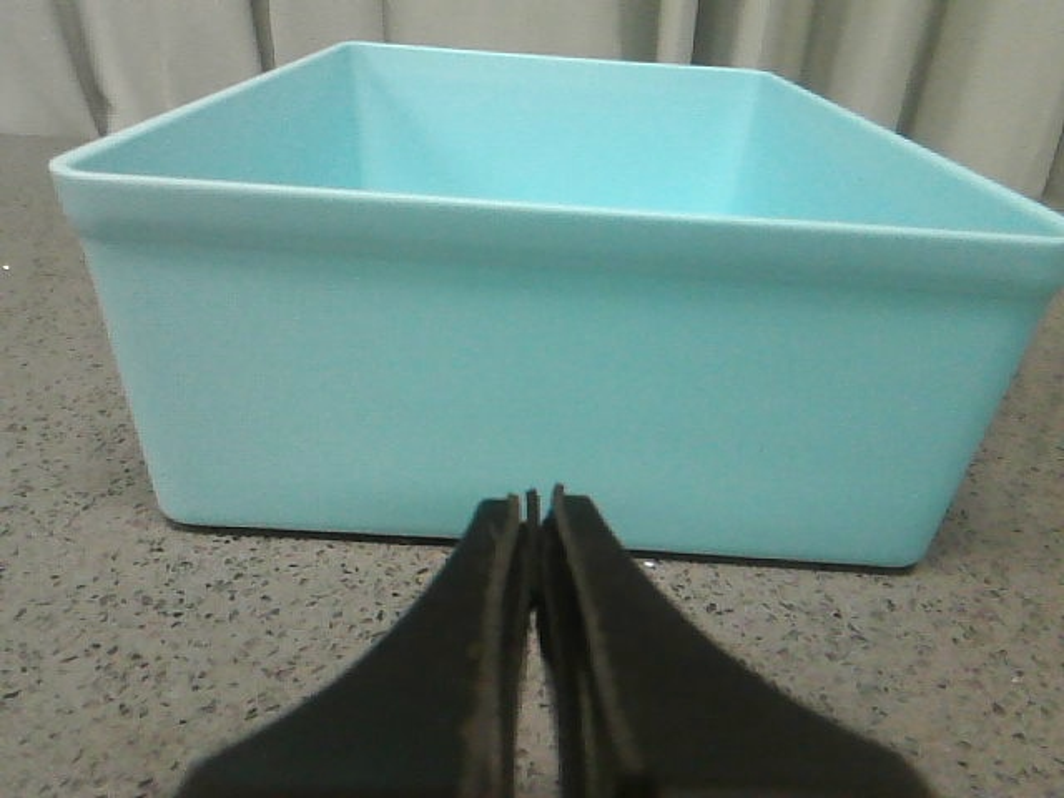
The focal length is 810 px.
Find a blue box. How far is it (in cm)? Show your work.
Pixel: (549, 384)
Opposite edges: (92, 272), (1033, 330)
Size in the image = sqrt((1033 - 92)**2 + (330 - 272)**2) = 943 px
Actual size ~ 21.8 cm
Distance from the camera = focal length * actual size / size in the image = 810 * 21.8 / 943 = 18.7 cm
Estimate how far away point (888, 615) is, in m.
0.22
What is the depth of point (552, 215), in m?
0.18
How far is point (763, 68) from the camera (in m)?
0.65
